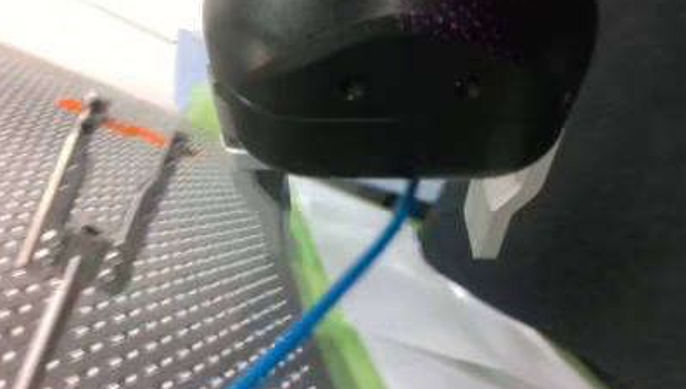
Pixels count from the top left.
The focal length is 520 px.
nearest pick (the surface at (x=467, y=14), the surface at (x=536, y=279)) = the surface at (x=467, y=14)
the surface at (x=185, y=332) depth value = 0.34 m
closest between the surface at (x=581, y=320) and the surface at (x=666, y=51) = the surface at (x=666, y=51)
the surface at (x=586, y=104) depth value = 0.69 m
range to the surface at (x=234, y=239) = 0.50 m
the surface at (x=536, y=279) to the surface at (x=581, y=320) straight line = 0.08 m
